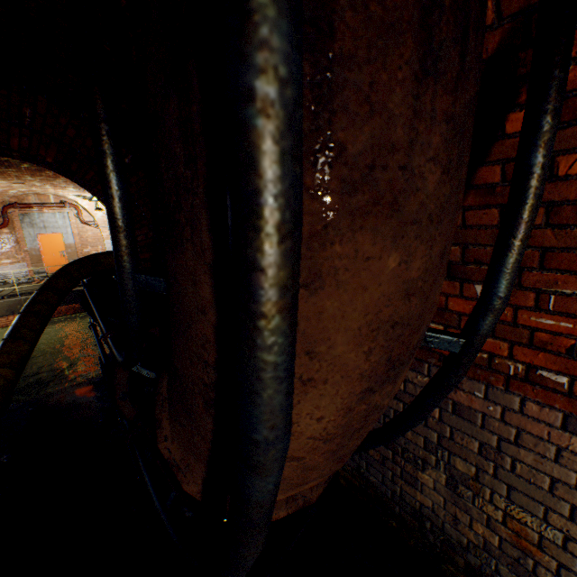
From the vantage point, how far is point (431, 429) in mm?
1875

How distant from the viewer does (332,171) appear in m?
0.59

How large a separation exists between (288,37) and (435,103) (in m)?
0.47

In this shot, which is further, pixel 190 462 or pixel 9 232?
pixel 9 232

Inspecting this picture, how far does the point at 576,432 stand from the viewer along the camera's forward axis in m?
1.29

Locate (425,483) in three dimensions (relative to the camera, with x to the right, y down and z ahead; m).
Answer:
(0.95, 1.35, 2.00)

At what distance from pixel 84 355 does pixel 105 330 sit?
51.1 feet

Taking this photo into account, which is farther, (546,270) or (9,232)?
(9,232)

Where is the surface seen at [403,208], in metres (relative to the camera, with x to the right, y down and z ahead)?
(0.26, -0.18, 0.65)

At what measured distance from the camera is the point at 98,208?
575 inches

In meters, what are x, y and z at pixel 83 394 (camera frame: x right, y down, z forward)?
(-4.08, 2.11, 5.73)

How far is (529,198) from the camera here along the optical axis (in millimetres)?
958

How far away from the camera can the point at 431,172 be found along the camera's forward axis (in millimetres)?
654

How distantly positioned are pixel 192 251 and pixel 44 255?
63.3 feet

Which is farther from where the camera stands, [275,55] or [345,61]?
[345,61]

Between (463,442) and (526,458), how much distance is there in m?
0.31

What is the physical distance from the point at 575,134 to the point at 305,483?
1647mm

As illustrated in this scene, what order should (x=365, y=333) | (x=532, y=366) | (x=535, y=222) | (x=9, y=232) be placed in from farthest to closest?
1. (x=9, y=232)
2. (x=532, y=366)
3. (x=535, y=222)
4. (x=365, y=333)

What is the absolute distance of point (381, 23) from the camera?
525mm

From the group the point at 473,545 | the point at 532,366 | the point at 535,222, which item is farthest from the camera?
the point at 473,545

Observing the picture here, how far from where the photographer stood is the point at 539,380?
135 centimetres

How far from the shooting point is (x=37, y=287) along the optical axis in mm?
14742

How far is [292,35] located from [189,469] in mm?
1527
